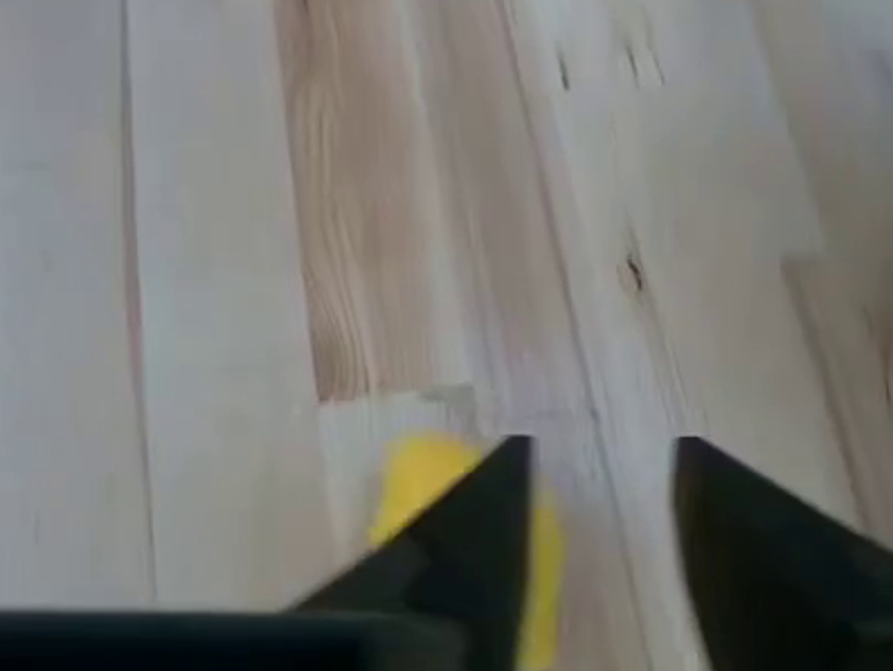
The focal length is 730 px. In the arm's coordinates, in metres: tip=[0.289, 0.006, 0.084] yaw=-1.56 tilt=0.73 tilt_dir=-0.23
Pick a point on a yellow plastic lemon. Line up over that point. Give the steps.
Yellow plastic lemon: at (428, 462)
Spot straight below the gripper: (499, 528)
Offset right in the picture: about -0.021 m
Offset up in the picture: about 0.016 m
Picture right, in the arm's axes = (cos(yaw), sin(yaw)) = (cos(-1.56), sin(-1.56)) = (0.011, -1.000)
Picture up, in the arm's axes = (-sin(yaw), cos(yaw)) = (1.000, 0.011)
Move = offset right * picture right + offset up * picture up = -0.021 * (0.011, -1.000) + 0.016 * (1.000, 0.011) = (0.016, 0.021) m
New position = tip + move = (0.289, 0.006) + (0.016, 0.021) = (0.305, 0.027) m
Length of the move = sqrt(0.016^2 + 0.021^2) = 0.026 m
Lined up to begin with (within 0.02 m)? 0.026 >= 0.02, so no
